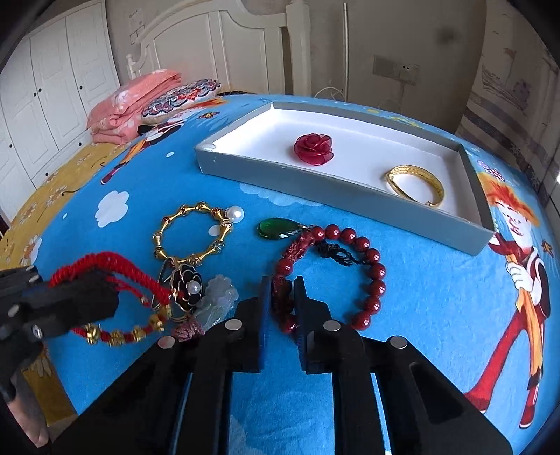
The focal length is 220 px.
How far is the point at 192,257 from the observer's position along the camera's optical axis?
14.7 cm

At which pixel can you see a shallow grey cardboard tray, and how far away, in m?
(315, 186), 0.169 m

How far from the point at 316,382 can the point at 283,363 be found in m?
0.022

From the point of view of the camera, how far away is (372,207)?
0.513 ft

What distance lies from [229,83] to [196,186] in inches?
40.63

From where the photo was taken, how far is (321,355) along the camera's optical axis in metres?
0.067

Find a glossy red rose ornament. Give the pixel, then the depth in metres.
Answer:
(313, 149), 0.210 metres

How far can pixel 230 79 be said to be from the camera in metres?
0.902

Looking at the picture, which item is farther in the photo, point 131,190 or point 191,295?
point 131,190

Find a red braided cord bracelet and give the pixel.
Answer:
(124, 265)

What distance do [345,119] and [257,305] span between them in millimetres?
279

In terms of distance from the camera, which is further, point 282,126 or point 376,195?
point 282,126

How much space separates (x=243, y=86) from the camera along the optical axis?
35.78 inches

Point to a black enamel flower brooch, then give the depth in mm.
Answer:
[187, 284], 121 mm

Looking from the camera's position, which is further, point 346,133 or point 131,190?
point 346,133

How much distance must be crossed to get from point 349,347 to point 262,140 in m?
0.261

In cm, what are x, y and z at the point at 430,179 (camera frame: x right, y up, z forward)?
(15.9, 5.6, 18.5)

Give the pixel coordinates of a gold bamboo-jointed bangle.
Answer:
[193,233]

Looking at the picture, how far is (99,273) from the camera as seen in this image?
60 millimetres

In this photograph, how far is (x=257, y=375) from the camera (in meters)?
0.102

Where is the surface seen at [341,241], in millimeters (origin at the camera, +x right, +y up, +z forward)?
(44, -7, 152)

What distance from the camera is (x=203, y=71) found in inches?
36.18

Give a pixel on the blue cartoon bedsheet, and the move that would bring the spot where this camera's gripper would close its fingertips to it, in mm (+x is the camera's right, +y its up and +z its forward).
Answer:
[438, 298], offset (109, -10, -12)
